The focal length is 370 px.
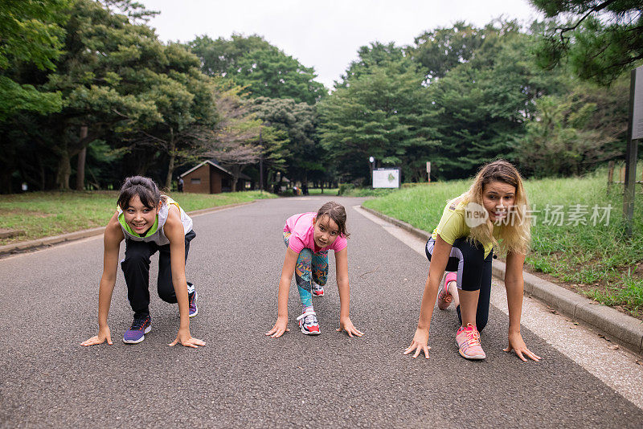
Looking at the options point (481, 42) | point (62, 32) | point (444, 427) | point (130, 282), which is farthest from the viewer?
point (481, 42)

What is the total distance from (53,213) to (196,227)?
3.65 metres

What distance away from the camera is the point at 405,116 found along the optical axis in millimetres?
31031

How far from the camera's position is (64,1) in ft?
23.6

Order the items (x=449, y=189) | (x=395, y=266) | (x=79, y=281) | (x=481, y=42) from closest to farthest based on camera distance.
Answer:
1. (x=79, y=281)
2. (x=395, y=266)
3. (x=449, y=189)
4. (x=481, y=42)

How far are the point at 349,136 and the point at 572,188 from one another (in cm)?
2390

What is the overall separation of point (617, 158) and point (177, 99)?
21.8m

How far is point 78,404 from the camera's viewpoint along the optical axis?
1.78 m

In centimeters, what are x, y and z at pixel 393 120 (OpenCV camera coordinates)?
(587, -763, 3022)

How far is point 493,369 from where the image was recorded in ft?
7.06

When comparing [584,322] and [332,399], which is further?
[584,322]

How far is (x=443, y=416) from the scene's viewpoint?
1711 mm

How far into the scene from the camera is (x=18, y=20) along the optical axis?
7.25 metres

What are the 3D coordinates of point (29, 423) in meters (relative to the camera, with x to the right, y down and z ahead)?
(-1.28, 0.92, 1.62)

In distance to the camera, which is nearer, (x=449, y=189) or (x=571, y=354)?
(x=571, y=354)

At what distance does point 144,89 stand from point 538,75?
25.8 metres

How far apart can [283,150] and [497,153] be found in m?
19.6

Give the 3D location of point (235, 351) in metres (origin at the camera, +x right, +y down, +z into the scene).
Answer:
(-0.55, 0.87, 2.35)

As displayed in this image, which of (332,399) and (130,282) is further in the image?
(130,282)

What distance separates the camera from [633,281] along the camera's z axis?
3193 millimetres

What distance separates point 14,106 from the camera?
32.2ft

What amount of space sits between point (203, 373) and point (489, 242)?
186cm

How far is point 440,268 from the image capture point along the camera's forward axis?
2.29 m
